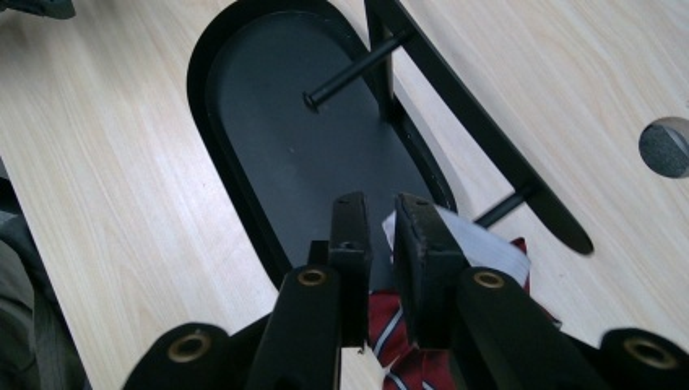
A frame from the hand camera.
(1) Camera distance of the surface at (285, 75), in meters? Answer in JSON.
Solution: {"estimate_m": 0.319}
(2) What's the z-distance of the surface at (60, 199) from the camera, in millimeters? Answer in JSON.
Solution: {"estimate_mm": 333}
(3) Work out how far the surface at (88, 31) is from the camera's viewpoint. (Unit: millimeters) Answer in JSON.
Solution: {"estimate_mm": 351}
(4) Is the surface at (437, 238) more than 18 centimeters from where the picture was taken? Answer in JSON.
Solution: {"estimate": false}
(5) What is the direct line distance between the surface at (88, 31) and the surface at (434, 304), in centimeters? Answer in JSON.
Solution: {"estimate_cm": 43.3}
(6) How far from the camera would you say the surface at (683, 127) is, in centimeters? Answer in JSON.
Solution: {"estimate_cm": 28.1}
